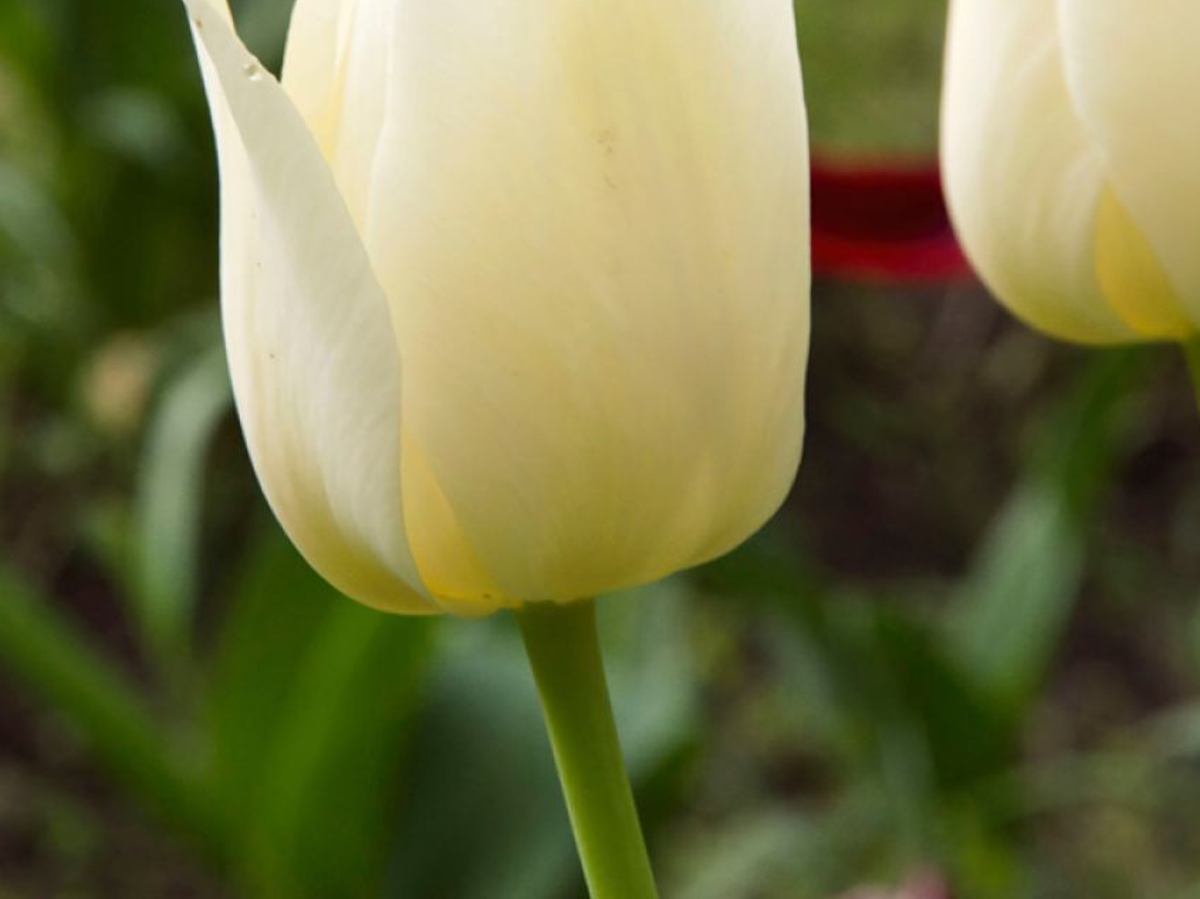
> what is distance of the tulip leaf at (1040, 538) to the camera
(Unit: inches)
19.9 inches
> Tell me if the tulip bud at (516, 186) is nearer to the camera than 15 inches.
yes
> How far into the scene is the spot at (639, 208), counting from the camera in inches?
8.3 inches
> Need depth of the spot at (750, 263) from the camera. (Unit: inches)
8.3 inches
> So how far away from us is the spot at (534, 39) in this picture in inches?
8.2 inches
> Depth reading at the spot at (287, 428) in inches?
8.5 inches
> If I drew a straight line from the tulip bud at (516, 186) to the tulip leaf at (1040, 538), how long would it be in inches?
12.3 inches
